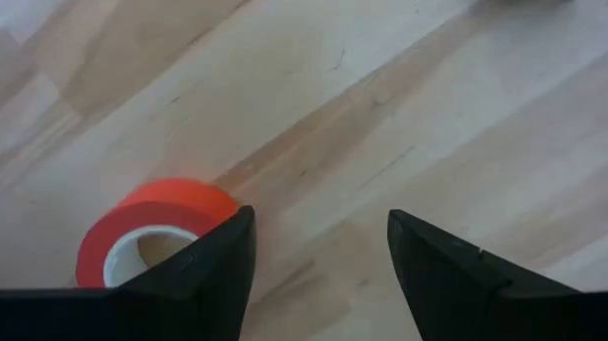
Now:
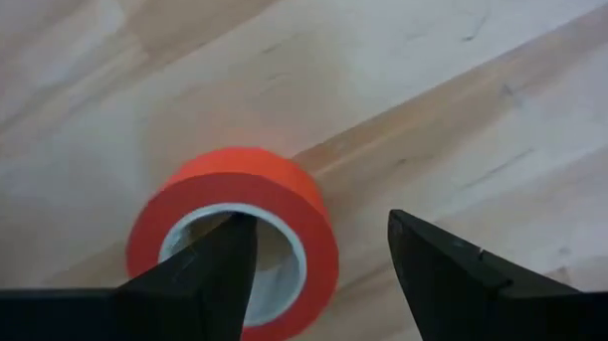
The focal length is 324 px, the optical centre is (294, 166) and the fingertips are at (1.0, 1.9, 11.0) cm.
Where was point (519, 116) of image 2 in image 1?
[394, 122]
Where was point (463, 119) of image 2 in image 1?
[347, 131]
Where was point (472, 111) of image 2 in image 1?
[352, 124]
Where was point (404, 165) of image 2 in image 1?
[306, 175]
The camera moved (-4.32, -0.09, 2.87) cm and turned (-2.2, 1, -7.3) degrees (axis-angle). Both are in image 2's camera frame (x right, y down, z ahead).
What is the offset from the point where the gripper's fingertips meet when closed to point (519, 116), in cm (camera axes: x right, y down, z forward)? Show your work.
In image 1: (394, 122)
Lens distortion: small
With the camera's turn undone = (394, 122) rotated by (2.2, -1, 7.3) degrees = (394, 122)
Shift in x = 394 - 519 = -125 px
Pixels from centre = 394 - 294 = 100 px
Depth = (focal length * move right - pixels from centre * move ahead) / shift = (324 * (-4.32) - 100 * 2.87) / (-125) = (-1399.68 - 287) / (-125) = -1686.68 / (-125) = 13.5 cm
Right of the camera = (x - centre x) * depth / focal length = (519 - 294) * 13.5 / 324 = 9.4 cm
Down from the camera = (y - centre y) * depth / focal length = (116 - 166) * 13.5 / 324 = -2.1 cm
From the fingertips = (right, down, depth) - fingertips = (9.4, -2.1, 13.5) - (1.0, 1.9, 11.0) = (8.4, -4.0, 2.5) cm
Between the fingers? no
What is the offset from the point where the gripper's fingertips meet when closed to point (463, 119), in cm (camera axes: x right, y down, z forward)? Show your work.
In image 1: (347, 131)
Lens distortion: small
With the camera's turn undone = (347, 131) rotated by (2.2, -1, 7.3) degrees = (346, 125)
Shift in x = 346 - 463 = -117 px
Pixels from centre = 346 - 294 = 52 px
Depth = (focal length * move right - pixels from centre * move ahead) / shift = (324 * (-4.32) - 52 * 2.87) / (-117) = (-1399.68 - 149.24) / (-117) = -1548.92 / (-117) = 13.2 cm
Right of the camera = (x - centre x) * depth / focal length = (463 - 294) * 13.2 / 324 = 6.9 cm
Down from the camera = (y - centre y) * depth / focal length = (119 - 166) * 13.2 / 324 = -1.9 cm
From the fingertips = (right, down, depth) - fingertips = (6.9, -1.9, 13.2) - (1.0, 1.9, 11.0) = (5.9, -3.8, 2.2) cm
Between the fingers? no
